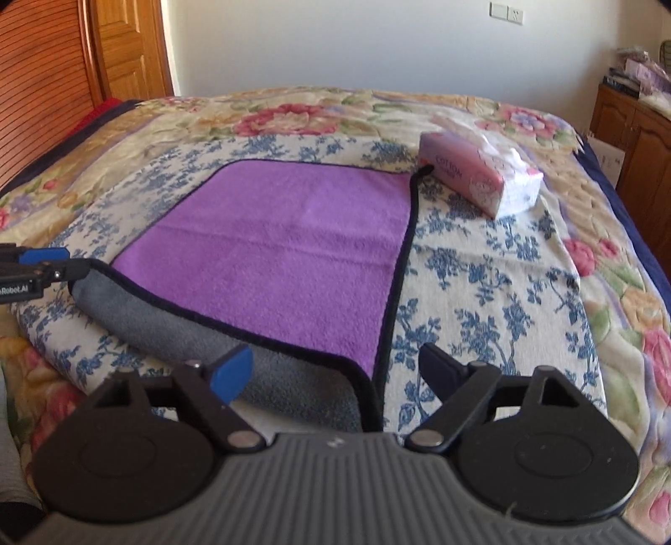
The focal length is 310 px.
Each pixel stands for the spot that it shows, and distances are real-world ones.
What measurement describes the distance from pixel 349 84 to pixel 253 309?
1.59 metres

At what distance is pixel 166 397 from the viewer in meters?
0.08

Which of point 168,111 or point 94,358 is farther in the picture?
point 168,111

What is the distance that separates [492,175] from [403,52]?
1377mm

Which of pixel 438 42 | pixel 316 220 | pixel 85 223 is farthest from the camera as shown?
pixel 438 42

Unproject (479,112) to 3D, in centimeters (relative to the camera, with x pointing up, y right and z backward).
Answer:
(43.6, 38.1, -68.8)

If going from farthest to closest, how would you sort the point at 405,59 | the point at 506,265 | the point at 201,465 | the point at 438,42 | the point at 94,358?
the point at 405,59 > the point at 438,42 > the point at 506,265 > the point at 94,358 > the point at 201,465

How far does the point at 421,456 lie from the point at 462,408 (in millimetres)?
22

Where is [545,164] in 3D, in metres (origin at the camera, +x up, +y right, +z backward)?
(0.229, 0.432, -0.509)

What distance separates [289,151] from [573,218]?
18.43 inches

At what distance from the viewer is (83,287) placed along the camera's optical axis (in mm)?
214

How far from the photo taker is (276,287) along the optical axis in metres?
0.25

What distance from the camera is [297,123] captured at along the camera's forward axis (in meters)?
0.64

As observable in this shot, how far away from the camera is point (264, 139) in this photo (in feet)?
1.67

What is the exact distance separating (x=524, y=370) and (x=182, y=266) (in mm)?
305

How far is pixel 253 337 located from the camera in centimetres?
20.4

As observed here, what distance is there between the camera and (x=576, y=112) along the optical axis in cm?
112.1

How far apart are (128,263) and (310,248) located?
0.19 meters

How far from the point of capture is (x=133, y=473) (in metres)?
0.04

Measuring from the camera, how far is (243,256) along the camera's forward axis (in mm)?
277

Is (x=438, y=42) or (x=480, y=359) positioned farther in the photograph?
(x=438, y=42)

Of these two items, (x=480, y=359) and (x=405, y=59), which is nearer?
(x=480, y=359)

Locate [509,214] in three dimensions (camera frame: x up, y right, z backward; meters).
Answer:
(0.073, 0.209, -0.332)
